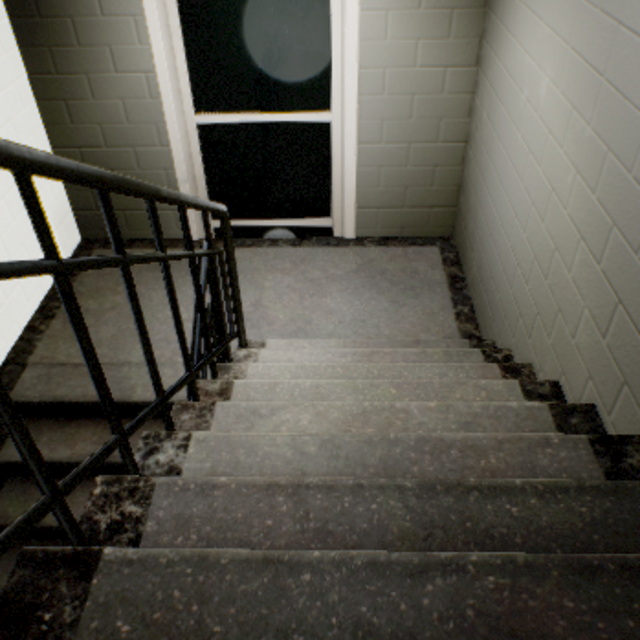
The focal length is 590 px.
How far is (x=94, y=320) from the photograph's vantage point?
396cm

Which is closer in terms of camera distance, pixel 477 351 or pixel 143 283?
pixel 477 351

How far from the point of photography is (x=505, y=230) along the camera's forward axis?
10.6 feet

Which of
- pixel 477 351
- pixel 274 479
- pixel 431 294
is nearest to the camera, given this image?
pixel 274 479

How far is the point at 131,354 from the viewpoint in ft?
12.0

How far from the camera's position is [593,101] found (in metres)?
2.15

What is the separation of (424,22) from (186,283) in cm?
232

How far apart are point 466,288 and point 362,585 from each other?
335cm

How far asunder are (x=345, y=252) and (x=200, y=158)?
1310 millimetres

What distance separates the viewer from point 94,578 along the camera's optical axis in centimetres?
103

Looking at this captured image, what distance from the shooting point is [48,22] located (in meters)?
3.87

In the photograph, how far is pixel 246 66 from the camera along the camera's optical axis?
4175mm

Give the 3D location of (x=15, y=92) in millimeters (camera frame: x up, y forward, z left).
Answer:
(1463, 3911, 1980)

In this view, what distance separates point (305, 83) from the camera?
13.9 feet

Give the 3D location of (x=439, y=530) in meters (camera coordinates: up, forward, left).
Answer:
(-0.48, 1.29, -0.27)

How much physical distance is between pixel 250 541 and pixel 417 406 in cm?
96

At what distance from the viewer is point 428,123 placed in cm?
419

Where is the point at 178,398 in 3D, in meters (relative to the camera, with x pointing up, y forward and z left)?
(-0.46, 3.35, 0.82)

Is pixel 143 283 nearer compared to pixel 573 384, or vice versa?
pixel 573 384

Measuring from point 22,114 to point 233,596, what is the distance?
3.96 metres

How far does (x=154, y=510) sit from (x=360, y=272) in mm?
3173

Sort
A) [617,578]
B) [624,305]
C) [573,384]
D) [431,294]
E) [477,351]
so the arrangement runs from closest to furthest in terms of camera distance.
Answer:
[617,578]
[624,305]
[573,384]
[477,351]
[431,294]

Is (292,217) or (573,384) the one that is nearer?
(573,384)
